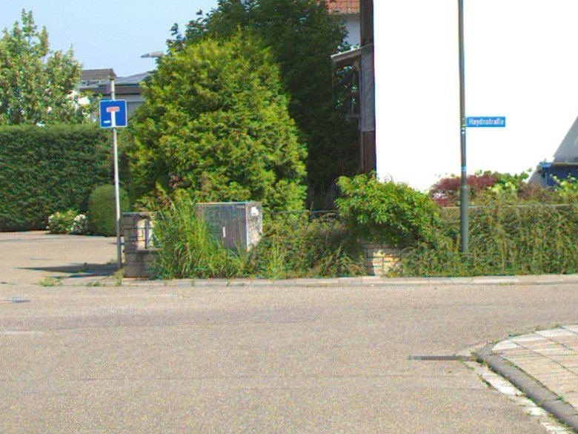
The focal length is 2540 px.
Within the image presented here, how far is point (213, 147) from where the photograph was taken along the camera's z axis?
4295 cm

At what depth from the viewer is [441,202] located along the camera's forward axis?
3567 cm

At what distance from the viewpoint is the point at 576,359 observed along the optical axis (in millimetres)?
19306

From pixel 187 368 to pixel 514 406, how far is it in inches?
153

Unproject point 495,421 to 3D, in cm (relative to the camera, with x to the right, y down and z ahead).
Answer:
(123, 121, 1512)

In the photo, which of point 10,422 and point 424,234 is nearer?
point 10,422

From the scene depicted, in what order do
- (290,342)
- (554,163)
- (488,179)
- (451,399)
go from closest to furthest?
(451,399)
(290,342)
(488,179)
(554,163)

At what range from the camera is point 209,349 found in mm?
21086

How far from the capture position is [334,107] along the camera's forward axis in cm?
5230

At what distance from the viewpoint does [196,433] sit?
47.4ft

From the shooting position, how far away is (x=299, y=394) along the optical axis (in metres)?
16.9

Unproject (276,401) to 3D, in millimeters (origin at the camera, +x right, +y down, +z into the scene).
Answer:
(-77, 1188, 16458)

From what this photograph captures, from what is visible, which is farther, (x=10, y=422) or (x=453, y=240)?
(x=453, y=240)

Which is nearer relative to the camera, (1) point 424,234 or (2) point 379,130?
(1) point 424,234

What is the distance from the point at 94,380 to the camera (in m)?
18.0

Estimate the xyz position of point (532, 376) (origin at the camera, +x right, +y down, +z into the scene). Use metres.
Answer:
(1.78, 1.16, 18.62)

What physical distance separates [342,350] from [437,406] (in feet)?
16.5

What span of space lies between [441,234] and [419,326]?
1199 cm

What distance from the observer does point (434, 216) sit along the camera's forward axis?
35.7m

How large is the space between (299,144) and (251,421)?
93.3ft

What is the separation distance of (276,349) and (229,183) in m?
21.8

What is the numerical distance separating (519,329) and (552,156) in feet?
63.8

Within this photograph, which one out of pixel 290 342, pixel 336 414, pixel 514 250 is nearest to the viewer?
pixel 336 414
